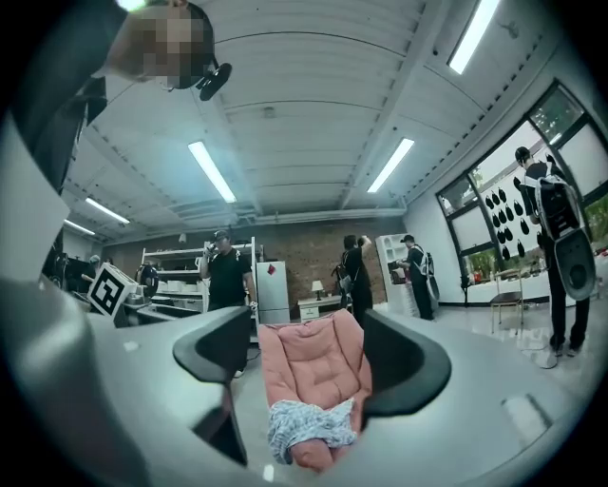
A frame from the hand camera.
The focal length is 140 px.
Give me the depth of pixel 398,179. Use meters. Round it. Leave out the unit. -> 2.69
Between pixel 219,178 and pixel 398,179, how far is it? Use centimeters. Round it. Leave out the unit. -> 338
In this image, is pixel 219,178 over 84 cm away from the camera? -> Yes.
